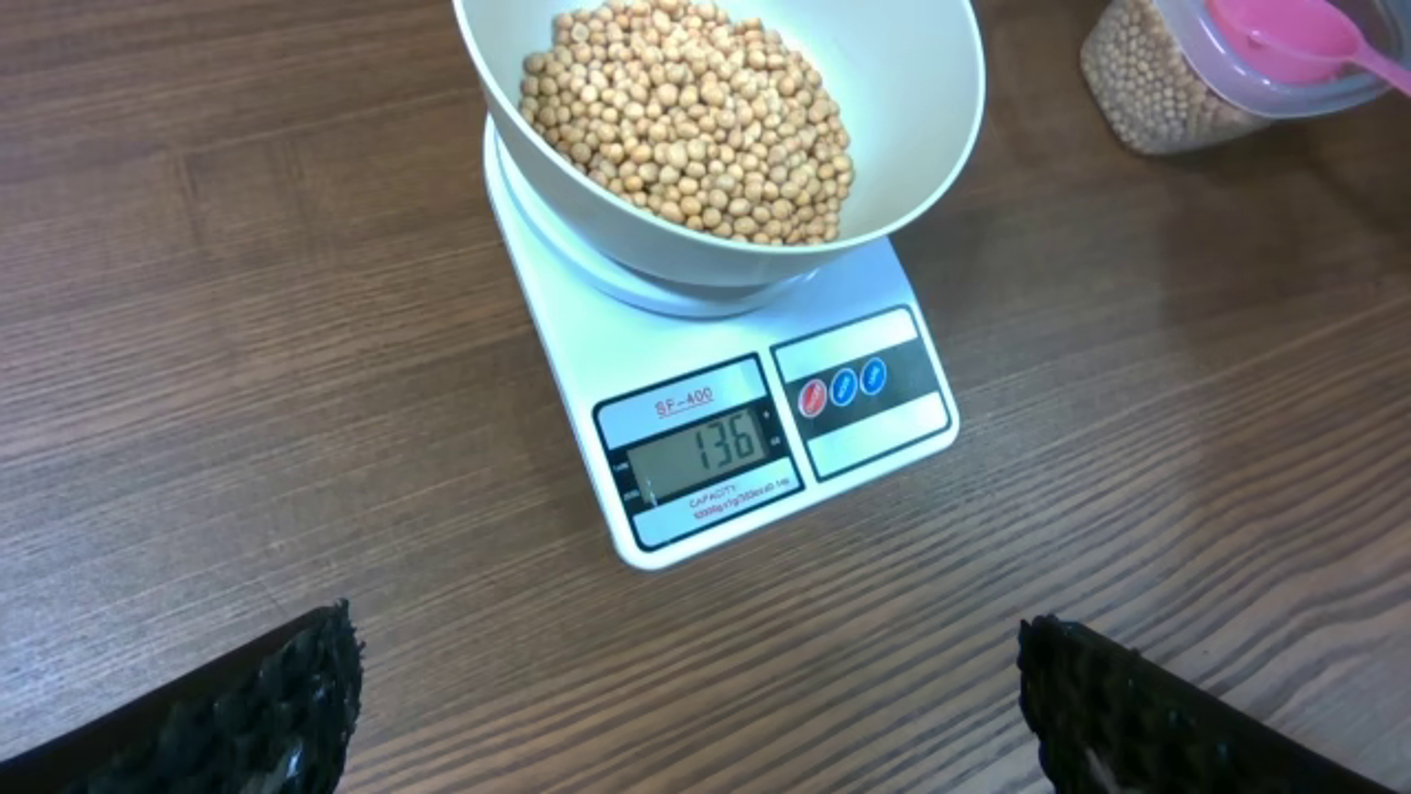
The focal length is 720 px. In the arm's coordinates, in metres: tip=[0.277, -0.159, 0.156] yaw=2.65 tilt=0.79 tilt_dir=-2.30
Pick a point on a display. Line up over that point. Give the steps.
Display: at (717, 444)
Going straight down, the gripper lands at: (591, 635)
Error right in the image ≈ 0.041 m
Error up in the image ≈ 0.067 m
Image right, in the arm's axes = (cos(yaw), sin(yaw)) = (cos(2.65), sin(2.65)) = (-0.882, 0.472)
Image up, in the arm's axes = (-sin(yaw), cos(yaw)) = (-0.472, -0.882)
Move = error right × image right + error up × image up = 0.041 × (-0.882, 0.472) + 0.067 × (-0.472, -0.882) = (-0.068, -0.040) m
Target = tip + move = (0.277, -0.159) + (-0.068, -0.040) = (0.209, -0.199) m
Length of the move = √((-0.068)² + (-0.040)²) = 0.079 m
Already lined up (within 0.02 m)? 0.079 ≥ 0.02, so no
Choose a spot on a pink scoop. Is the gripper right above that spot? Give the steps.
Pink scoop: at (1295, 36)
Going straight down, the gripper lands at: (591, 635)
Error right in the image ≈ 0.320 m
Error up in the image ≈ 0.278 m
Image right, in the arm's axes = (cos(yaw), sin(yaw)) = (cos(2.65), sin(2.65)) = (-0.882, 0.472)
Image up, in the arm's axes = (-sin(yaw), cos(yaw)) = (-0.472, -0.882)
Move = error right × image right + error up × image up = 0.320 × (-0.882, 0.472) + 0.278 × (-0.472, -0.882) = (-0.413, -0.094) m
Target = tip + move = (0.277, -0.159) + (-0.413, -0.094) = (-0.136, -0.253) m
Length of the move = √((-0.413)² + (-0.094)²) = 0.424 m
Lined up (within 0.02 m)? 0.424 ≥ 0.02, so no
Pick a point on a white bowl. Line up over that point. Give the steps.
White bowl: at (894, 54)
Going straight down, the gripper lands at: (591, 635)
Error right in the image ≈ 0.093 m
Error up in the image ≈ 0.205 m
Image right, in the arm's axes = (cos(yaw), sin(yaw)) = (cos(2.65), sin(2.65)) = (-0.882, 0.472)
Image up, in the arm's axes = (-sin(yaw), cos(yaw)) = (-0.472, -0.882)
Move = error right × image right + error up × image up = 0.093 × (-0.882, 0.472) + 0.205 × (-0.472, -0.882) = (-0.179, -0.137) m
Target = tip + move = (0.277, -0.159) + (-0.179, -0.137) = (0.098, -0.296) m
Length of the move = √((-0.179)² + (-0.137)²) = 0.225 m
Already lined up (within 0.02 m)? 0.225 ≥ 0.02, so no
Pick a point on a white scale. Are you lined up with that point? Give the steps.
White scale: at (757, 395)
Going straight down, the gripper lands at: (591, 635)
Error right in the image ≈ 0.056 m
Error up in the image ≈ 0.087 m
Image right, in the arm's axes = (cos(yaw), sin(yaw)) = (cos(2.65), sin(2.65)) = (-0.882, 0.472)
Image up, in the arm's axes = (-sin(yaw), cos(yaw)) = (-0.472, -0.882)
Move = error right × image right + error up × image up = 0.056 × (-0.882, 0.472) + 0.087 × (-0.472, -0.882) = (-0.090, -0.050) m
Target = tip + move = (0.277, -0.159) + (-0.090, -0.050) = (0.187, -0.209) m
Length of the move = √((-0.090)² + (-0.050)²) = 0.103 m
Lined up (within 0.02 m)? 0.103 ≥ 0.02, so no
